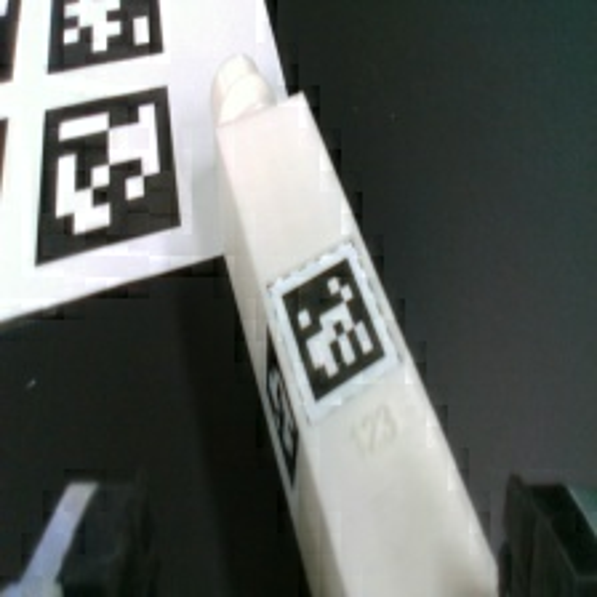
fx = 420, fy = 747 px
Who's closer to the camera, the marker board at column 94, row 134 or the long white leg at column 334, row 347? the long white leg
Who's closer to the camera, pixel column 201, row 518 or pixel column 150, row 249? pixel column 201, row 518
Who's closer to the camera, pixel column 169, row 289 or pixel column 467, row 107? pixel column 169, row 289
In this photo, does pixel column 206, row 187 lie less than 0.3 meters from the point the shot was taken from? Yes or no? yes
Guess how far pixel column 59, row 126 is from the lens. 0.169 meters
